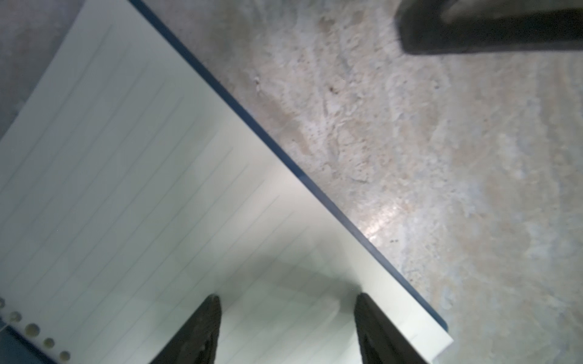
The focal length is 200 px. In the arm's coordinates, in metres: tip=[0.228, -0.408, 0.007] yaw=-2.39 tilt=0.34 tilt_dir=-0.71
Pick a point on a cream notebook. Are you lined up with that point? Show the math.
Cream notebook: pixel (158, 207)
Where the gripper would land: (288, 298)
Error right in the picture ≈ -0.058 m
Error up in the picture ≈ 0.040 m
Picture right, in the arm's axes = (cos(yaw), sin(yaw)) = (cos(-2.39), sin(-2.39)) = (-0.731, -0.683)
Picture up, in the arm's axes = (-sin(yaw), cos(yaw)) = (0.683, -0.731)
Move = error right * picture right + error up * picture up = -0.058 * (-0.731, -0.683) + 0.040 * (0.683, -0.731) = (0.070, 0.010) m
Goal = tip + move = (0.228, -0.408) + (0.070, 0.010) = (0.298, -0.398) m
Length of the move = sqrt(0.070^2 + 0.010^2) = 0.071 m
Lined up (within 0.02 m)? 0.071 >= 0.02, so no
